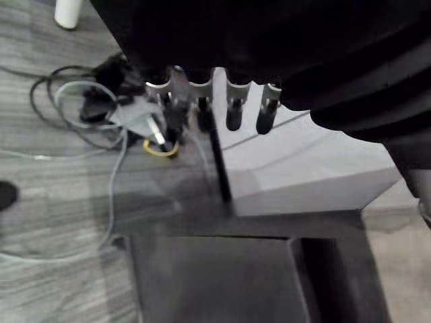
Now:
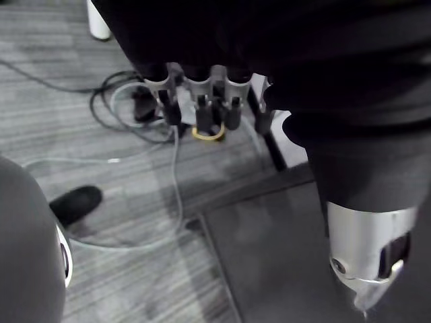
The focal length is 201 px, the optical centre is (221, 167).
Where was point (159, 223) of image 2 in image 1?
[79, 236]
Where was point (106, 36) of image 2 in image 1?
[71, 26]
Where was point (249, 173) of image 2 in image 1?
[193, 194]
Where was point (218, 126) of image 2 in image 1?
[172, 143]
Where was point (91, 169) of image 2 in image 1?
[12, 163]
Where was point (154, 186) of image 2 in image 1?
[85, 193]
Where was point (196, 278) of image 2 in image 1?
[114, 300]
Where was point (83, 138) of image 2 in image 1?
[11, 127]
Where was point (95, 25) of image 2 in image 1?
[62, 12]
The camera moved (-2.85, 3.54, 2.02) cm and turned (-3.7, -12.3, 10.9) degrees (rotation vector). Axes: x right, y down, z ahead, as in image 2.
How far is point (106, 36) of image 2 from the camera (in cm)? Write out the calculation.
Match in image 1: (71, 26)
Lens distortion: small
With the camera's turn undone = (71, 26) rotated by (3.7, 12.3, -10.9) degrees = (104, 51)
Shift in y = 51 − 36 = 15 px
Pixels from centre = 51 − 167 = -116 px
Depth = (focal length × move down − pixels from centre × move ahead) / shift = (201 × 3.54 − (-116) × 2.02) / 15 = (711.54 − (-234.32)) / 15 = 945.86 / 15 = 63.1 cm
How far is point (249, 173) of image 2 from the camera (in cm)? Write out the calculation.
Match in image 1: (193, 194)
Lens distortion: small
With the camera's turn undone = (193, 194) rotated by (3.7, 12.3, -10.9) degrees = (240, 181)
Shift in x = 240 − 249 = -9 px, too small to triangulate
Depth ≈ 73.5 cm
